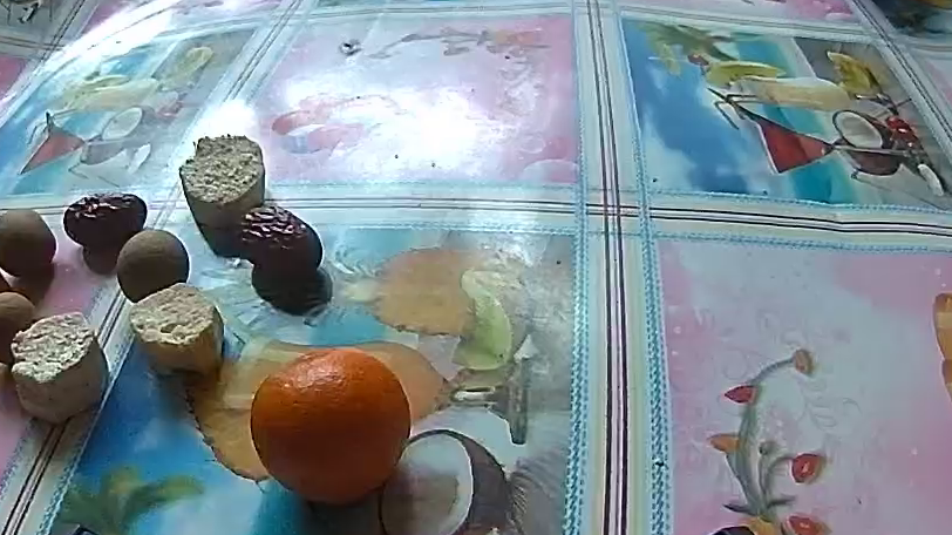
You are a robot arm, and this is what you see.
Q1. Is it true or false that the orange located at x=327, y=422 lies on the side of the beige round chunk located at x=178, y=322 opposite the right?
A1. false

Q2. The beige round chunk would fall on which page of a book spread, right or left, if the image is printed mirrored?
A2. right

